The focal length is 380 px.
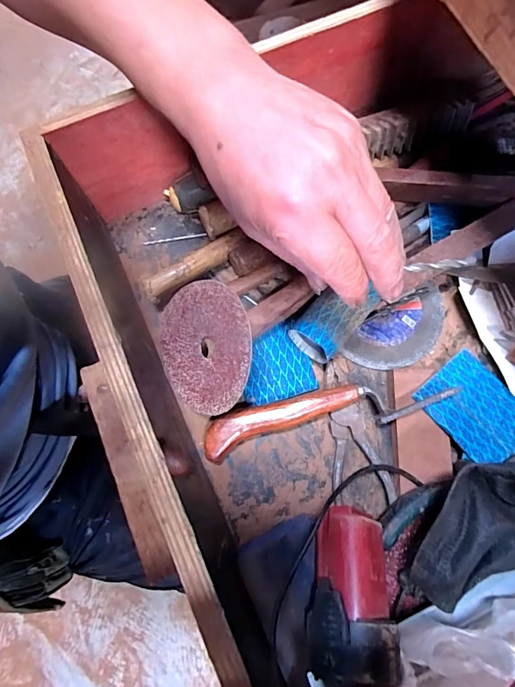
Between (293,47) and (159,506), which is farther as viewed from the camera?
(293,47)

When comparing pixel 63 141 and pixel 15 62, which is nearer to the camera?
pixel 63 141

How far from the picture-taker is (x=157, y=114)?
0.267 metres

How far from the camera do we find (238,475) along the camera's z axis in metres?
0.290

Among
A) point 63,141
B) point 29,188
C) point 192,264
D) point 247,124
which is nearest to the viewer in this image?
point 247,124

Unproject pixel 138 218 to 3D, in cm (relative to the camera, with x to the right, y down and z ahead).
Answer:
(-10.8, -11.3, 34.4)

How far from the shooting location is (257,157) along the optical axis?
0.183 meters

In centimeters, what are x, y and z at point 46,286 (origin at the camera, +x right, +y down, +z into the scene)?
(-30.3, -8.2, 54.4)

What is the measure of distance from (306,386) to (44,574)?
14.48 inches

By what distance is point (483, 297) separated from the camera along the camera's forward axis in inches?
12.67

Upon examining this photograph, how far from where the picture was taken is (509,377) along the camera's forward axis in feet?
0.988

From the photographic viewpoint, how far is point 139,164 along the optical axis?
30.0 cm

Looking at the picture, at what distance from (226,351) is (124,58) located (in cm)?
17.6

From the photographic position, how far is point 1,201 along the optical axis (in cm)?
91.9

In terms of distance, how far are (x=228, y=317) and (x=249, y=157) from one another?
10.7 centimetres

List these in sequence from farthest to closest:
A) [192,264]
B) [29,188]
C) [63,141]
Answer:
1. [29,188]
2. [192,264]
3. [63,141]

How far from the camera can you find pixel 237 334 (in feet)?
0.837

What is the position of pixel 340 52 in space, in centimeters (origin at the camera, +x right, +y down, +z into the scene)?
(6.2, -21.7, 28.3)

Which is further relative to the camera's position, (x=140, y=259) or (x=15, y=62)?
(x=15, y=62)

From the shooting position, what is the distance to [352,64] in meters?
0.297

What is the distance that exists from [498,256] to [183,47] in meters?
0.279

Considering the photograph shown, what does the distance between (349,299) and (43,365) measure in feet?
1.139

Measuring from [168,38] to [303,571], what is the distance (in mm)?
316
